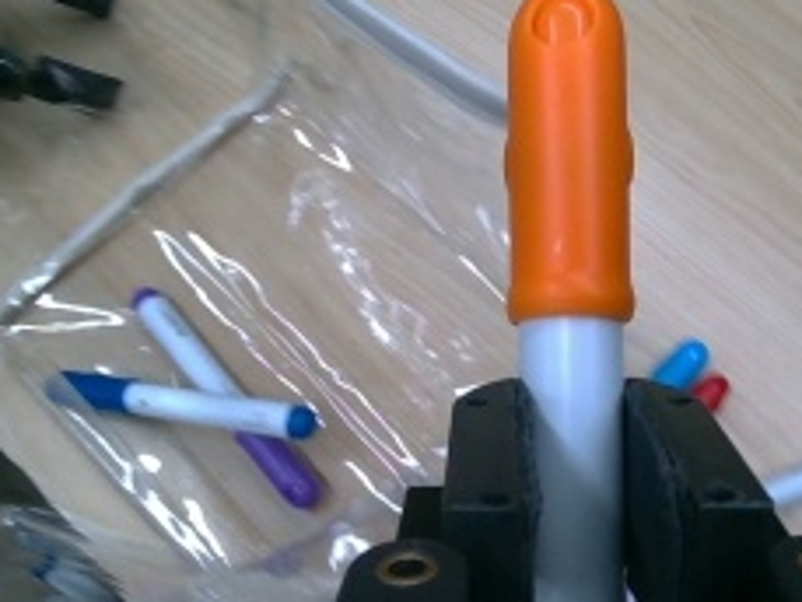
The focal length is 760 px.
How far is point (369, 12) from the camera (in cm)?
42.7
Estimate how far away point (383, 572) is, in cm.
7.1
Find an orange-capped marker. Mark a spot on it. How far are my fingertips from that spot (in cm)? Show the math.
Where the fingertips would meet: pixel (566, 432), depth ≈ 11.2 cm
Orange-capped marker: pixel (572, 285), depth ≈ 10.9 cm
Ahead = object depth − fingertip depth = 10.9 − 11.2 = -0.3 cm
Right of the fingertips ≈ 0.1 cm
Down from the fingertips ≈ -2.1 cm
Distance = √(ahead² + right² + down²) = √((-0.3)² + 0.1² + (-2.1)²) = 2.1 cm
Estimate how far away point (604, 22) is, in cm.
11.7
